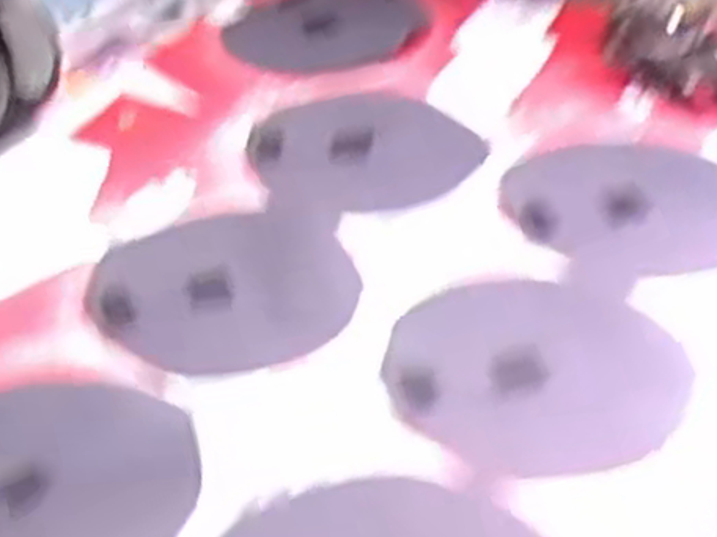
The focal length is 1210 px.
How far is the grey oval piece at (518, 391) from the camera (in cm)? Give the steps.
Opposite edges: (391, 333), (677, 427)
True size ≈ 14.2 cm
Size in the image = sqrt((677 - 391)^2 + (427 - 333)^2) = 301 px
Depth = focal length * true size / size in the image = 1210 * 14.2 / 301 = 57.1 cm
